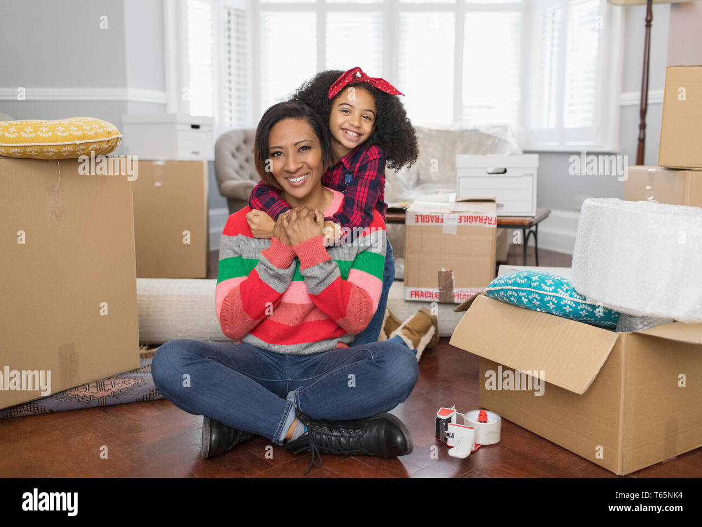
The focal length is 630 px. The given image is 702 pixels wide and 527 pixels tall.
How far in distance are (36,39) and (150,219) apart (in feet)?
4.22

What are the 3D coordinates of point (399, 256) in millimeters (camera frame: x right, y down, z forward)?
(287, -44, 3714)

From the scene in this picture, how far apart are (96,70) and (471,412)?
2.90 meters

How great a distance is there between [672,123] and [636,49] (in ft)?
7.45

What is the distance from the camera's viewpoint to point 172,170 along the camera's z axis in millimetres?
3080

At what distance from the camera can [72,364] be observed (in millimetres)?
1816

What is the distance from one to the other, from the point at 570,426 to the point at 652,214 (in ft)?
1.88

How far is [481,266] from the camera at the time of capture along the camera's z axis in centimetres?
237

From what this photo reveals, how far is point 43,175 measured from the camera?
66.7 inches

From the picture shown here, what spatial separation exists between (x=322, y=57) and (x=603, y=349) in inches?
157

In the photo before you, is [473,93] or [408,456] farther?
[473,93]

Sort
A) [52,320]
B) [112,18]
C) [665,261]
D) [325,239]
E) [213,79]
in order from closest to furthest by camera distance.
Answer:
[665,261] → [325,239] → [52,320] → [112,18] → [213,79]

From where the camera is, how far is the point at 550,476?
1.43 meters

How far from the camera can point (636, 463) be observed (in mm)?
1416

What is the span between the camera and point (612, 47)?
4106 mm

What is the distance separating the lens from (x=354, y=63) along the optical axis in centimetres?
492

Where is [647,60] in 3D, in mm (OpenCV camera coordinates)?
(1733, -1185, 3656)

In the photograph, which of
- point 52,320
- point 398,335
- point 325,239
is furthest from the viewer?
point 398,335

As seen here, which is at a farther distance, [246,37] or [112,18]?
[246,37]

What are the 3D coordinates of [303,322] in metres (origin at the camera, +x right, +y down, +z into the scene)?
(-0.12, 0.15, 1.54)

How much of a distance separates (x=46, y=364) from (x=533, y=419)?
134 cm

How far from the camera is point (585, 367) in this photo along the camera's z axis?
140 centimetres

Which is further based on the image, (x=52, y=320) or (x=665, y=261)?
(x=52, y=320)
